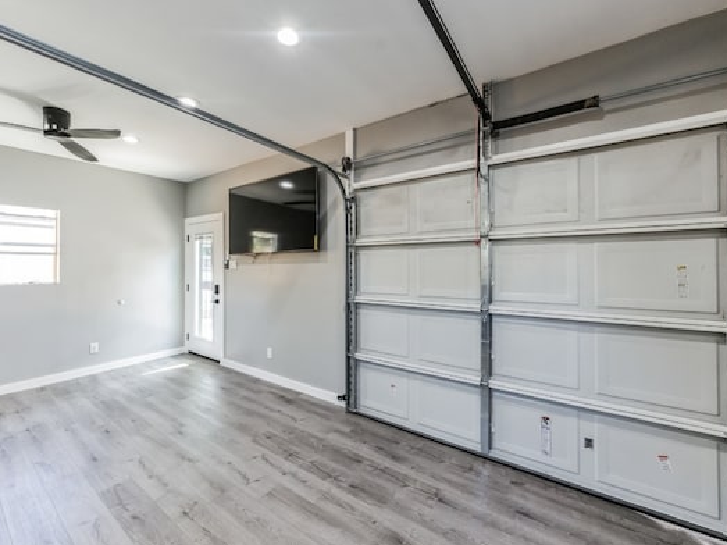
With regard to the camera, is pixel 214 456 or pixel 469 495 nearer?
pixel 469 495

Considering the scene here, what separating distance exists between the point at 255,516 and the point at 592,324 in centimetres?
231

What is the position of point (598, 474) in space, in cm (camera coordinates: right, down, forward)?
(143, 124, 214)

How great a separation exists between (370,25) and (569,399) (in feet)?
8.36

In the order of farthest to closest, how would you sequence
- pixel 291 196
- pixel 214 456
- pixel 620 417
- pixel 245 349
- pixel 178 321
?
pixel 178 321
pixel 245 349
pixel 291 196
pixel 214 456
pixel 620 417

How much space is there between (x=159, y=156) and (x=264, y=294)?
2078 mm

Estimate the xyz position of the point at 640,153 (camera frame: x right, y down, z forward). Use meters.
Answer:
(1.60, -0.69, 2.04)

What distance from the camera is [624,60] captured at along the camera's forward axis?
6.90 feet

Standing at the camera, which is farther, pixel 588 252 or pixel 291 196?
pixel 291 196

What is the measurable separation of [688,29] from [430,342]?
2.45 meters

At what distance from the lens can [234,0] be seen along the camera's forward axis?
1.73 metres

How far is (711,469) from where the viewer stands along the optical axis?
188 cm

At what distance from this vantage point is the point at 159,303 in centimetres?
509

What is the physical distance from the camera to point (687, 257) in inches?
75.9

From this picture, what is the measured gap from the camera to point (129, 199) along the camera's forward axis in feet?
15.5

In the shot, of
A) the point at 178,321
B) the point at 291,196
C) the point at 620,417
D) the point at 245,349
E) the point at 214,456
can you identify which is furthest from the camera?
the point at 178,321

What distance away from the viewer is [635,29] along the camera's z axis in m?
2.00

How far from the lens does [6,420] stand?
304 centimetres

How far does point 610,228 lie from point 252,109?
280 cm

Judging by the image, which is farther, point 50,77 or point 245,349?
point 245,349

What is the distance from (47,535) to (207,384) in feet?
7.41

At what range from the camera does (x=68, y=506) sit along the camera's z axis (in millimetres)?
1972

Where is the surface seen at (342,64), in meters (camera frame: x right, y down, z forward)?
(-0.14, -1.39, 2.31)
